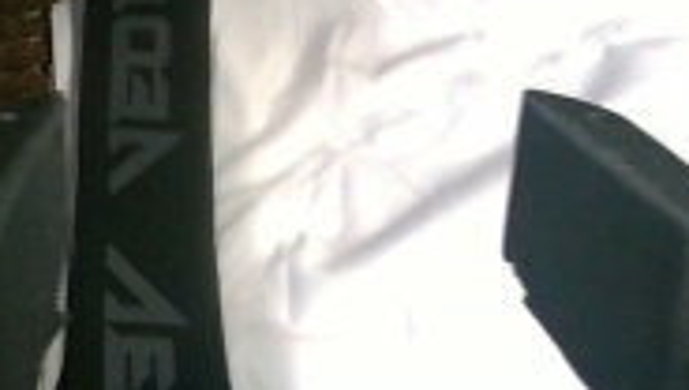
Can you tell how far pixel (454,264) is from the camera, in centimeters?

Estimated at 20.6 cm.

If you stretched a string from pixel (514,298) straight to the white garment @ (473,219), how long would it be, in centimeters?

Approximately 2.1 cm.

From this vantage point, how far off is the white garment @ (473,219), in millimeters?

It's about 211 mm away.

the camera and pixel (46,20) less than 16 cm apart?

Nope

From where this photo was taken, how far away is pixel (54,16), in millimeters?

The camera is 236 mm from pixel (54,16).

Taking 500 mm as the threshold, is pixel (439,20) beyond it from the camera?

Nope

